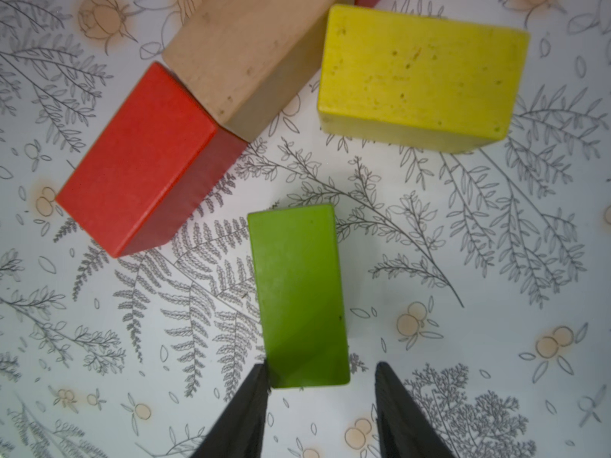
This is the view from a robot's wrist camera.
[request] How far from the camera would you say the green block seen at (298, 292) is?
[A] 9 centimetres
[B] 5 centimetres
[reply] [A]
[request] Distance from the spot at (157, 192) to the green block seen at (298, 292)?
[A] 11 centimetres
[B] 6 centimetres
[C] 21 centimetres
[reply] [B]
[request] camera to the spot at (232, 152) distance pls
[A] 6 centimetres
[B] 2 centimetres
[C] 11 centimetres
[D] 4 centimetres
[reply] [C]
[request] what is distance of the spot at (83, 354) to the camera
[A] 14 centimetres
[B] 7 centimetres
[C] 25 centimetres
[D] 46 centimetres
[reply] [A]
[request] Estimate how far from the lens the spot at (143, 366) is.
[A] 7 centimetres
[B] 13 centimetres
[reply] [B]
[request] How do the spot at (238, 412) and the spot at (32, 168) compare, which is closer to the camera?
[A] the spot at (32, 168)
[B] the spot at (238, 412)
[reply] [B]
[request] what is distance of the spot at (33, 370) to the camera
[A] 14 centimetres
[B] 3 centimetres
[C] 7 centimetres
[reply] [A]
